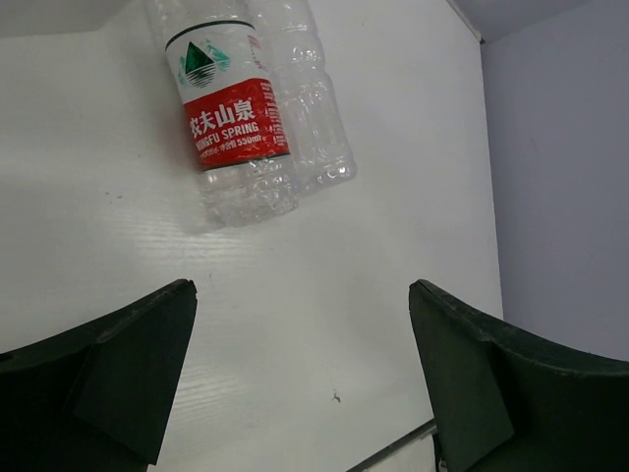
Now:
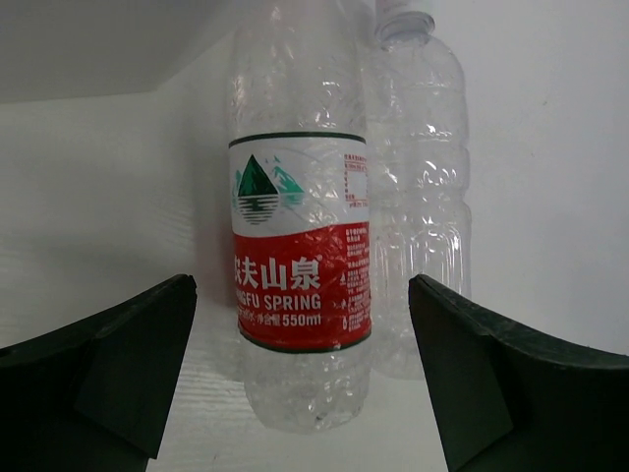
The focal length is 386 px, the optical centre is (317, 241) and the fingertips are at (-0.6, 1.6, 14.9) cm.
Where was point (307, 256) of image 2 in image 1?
[242, 98]
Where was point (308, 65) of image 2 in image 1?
out of view
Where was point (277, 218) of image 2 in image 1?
[218, 78]
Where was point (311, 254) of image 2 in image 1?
[244, 97]
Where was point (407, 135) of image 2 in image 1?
[278, 30]
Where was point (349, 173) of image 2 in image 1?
[253, 47]
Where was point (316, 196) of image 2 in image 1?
[238, 60]
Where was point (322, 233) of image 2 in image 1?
[248, 83]
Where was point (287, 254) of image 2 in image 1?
[229, 99]
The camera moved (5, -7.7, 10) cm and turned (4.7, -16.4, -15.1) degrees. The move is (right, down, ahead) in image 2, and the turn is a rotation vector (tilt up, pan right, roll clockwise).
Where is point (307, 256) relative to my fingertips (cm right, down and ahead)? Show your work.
Same point in image 1: (242, 98)
Lens distortion: small
Corrected for the turn = (242, 98) rotated by (-4.7, 16.4, 15.1) degrees = (387, 133)
Parallax in y = 133 - 256 = -123 px
Pixels from centre = 133 - 241 = -108 px
Depth = (focal length * move down - pixels from centre * move ahead) / parallax = (386 * (-7.7) - (-108) * 10) / (-123) = (-2972.2 - (-1080)) / (-123) = -1892.2 / (-123) = 15.4 cm
Right of the camera = (x - centre x) * depth / focal length = (307 - 317) * 15.4 / 386 = -0.4 cm
Down from the camera = (y - centre y) * depth / focal length = (256 - 241) * 15.4 / 386 = 0.6 cm
From the fingertips = (right, down, depth) - fingertips = (-0.4, 0.6, 15.4) - (-0.6, 1.6, 14.9) = (0.2, -1.0, 0.5) cm
Between the fingers? maybe
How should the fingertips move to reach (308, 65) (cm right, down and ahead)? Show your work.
Same point in image 1: out of view, so can't triangulate
Depth by eye: about 16.2 cm
Right of the camera = (x - centre x) * depth / focal length = (308 - 317) * 16.2 / 386 = -0.4 cm
Down from the camera = (y - centre y) * depth / focal length = (65 - 241) * 16.2 / 386 = -7.4 cm
From the fingertips = (right, down, depth) - fingertips = (-0.4, -7.4, 16.2) - (-0.6, 1.6, 14.9) = (0.2, -9.0, 1.3) cm
Between the fingers? no
